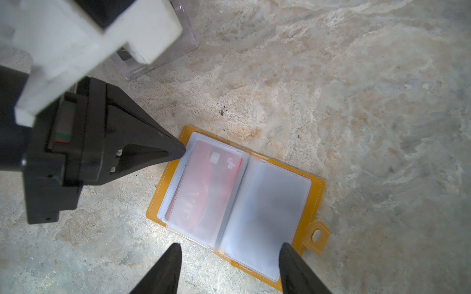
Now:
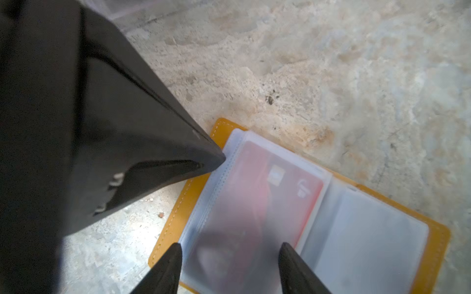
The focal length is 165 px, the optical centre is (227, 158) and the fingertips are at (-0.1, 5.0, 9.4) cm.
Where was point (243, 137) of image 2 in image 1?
[196, 136]
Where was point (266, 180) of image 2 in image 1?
[209, 161]
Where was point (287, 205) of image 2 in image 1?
[222, 174]
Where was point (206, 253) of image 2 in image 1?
[177, 207]
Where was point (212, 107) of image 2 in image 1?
[187, 119]
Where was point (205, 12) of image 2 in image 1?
[183, 61]
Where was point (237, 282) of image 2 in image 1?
[197, 220]
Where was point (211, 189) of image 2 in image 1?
[180, 169]
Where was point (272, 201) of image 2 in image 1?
[213, 172]
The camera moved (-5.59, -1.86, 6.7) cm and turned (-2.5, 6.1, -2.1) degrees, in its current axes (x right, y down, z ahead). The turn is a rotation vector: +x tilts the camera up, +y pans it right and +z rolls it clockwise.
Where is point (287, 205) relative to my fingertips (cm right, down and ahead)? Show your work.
In image 1: (222, 174)
Lens distortion: small
With the camera's turn undone = (222, 174) rotated by (2.5, -6.1, 2.1) degrees = (204, 166)
Shift in x = 204 - 287 = -83 px
Pixels from centre = 204 - 227 = -23 px
Depth = (focal length * move right - pixels from centre * move ahead) / shift = (165 * (-5.59) - (-23) * 6.7) / (-83) = (-922.35 - (-154.1)) / (-83) = -768.25 / (-83) = 9.3 cm
Right of the camera = (x - centre x) * depth / focal length = (287 - 227) * 9.3 / 165 = 3.4 cm
Down from the camera = (y - centre y) * depth / focal length = (205 - 158) * 9.3 / 165 = 2.6 cm
Offset = (right, down, depth) - fingertips = (3.4, 2.6, 9.3) - (-0.1, 5.0, 9.4) = (3.5, -2.4, -0.1) cm
Is that point where the fingertips would close? no
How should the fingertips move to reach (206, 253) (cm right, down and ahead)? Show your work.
In image 1: (177, 207)
Lens distortion: small
With the camera's turn undone = (177, 207) rotated by (2.5, -6.1, 2.1) degrees = (156, 199)
Shift in y = 199 - 253 = -54 px
Pixels from centre = 199 - 158 = 41 px
Depth = (focal length * move down - pixels from centre * move ahead) / shift = (165 * (-1.86) - 41 * 6.7) / (-54) = (-306.9 - 274.7) / (-54) = -581.6 / (-54) = 10.8 cm
Right of the camera ~ -1.4 cm
Down from the camera ~ 5.8 cm
Offset = (right, down, depth) - fingertips = (-1.4, 5.8, 10.8) - (-0.1, 5.0, 9.4) = (-1.3, 0.8, 1.4) cm
Is that point where the fingertips would close? maybe
